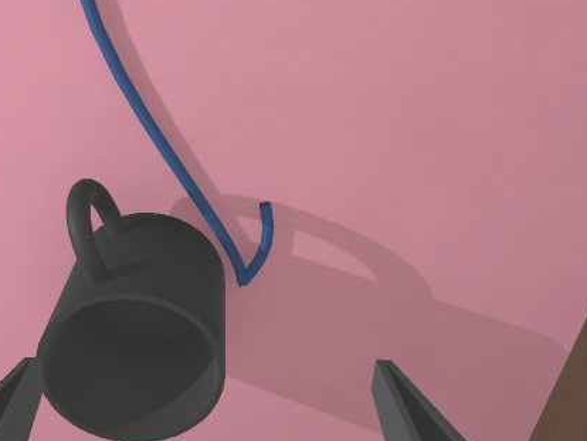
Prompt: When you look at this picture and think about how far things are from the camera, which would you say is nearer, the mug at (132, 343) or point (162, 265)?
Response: Point (162, 265), it seems.

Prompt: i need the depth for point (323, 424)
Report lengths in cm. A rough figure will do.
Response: Estimated at 38 centimetres.

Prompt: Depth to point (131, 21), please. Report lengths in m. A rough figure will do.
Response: Around 0.27 metres.

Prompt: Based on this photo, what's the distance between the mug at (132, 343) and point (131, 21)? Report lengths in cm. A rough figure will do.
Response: Best guess: 17 centimetres.

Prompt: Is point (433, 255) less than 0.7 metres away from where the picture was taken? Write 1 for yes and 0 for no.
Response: 1

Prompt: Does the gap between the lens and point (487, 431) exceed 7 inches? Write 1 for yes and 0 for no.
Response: 1

